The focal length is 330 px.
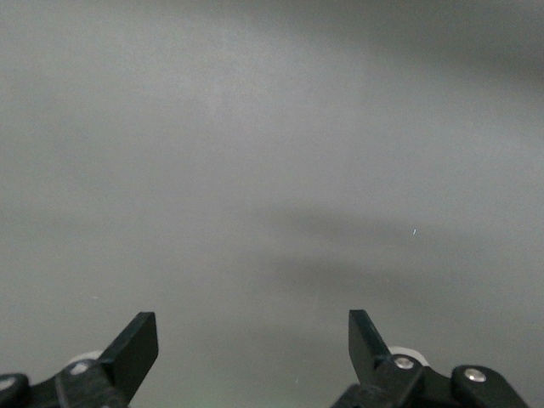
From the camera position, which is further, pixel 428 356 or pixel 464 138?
pixel 428 356

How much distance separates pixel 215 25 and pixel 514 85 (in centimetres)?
43.8

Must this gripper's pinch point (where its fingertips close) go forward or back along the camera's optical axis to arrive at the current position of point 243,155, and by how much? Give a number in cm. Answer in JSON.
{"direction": "forward", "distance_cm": 34.3}

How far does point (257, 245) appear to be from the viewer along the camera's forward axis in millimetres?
538

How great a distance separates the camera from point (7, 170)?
20.77 inches

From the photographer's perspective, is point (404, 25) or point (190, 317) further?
point (190, 317)

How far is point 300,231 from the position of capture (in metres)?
0.531

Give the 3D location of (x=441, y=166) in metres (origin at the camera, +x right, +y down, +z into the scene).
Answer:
(0.254, -0.063, 0.499)

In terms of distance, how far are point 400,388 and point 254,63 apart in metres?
0.470

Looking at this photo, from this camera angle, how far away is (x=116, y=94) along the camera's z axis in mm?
495

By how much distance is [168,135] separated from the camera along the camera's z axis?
50.6cm

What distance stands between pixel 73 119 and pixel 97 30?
137mm

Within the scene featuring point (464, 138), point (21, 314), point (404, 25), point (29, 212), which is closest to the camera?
point (404, 25)

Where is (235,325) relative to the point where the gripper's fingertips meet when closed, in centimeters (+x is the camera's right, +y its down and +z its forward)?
(-5.7, 14.4, 40.9)

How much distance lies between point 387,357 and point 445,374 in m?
0.587

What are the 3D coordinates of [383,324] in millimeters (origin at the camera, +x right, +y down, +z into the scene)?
(186, 199, 560)

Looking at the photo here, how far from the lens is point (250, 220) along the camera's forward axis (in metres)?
0.530

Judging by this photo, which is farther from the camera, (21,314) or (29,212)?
(21,314)

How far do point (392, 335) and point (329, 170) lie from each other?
1.006ft

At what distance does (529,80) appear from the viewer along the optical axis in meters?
0.467

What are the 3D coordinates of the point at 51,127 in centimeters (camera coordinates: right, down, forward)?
(-34.9, -12.6, 51.0)

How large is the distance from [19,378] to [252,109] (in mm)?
442

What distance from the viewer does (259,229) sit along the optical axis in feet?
1.747

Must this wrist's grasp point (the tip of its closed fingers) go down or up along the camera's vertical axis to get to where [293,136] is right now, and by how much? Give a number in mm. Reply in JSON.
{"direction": "up", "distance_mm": 170}

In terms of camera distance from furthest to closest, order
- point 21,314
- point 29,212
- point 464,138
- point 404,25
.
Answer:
point 21,314, point 29,212, point 464,138, point 404,25

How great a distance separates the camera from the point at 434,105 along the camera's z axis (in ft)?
1.575

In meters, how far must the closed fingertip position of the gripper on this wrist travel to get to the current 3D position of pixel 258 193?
0.366
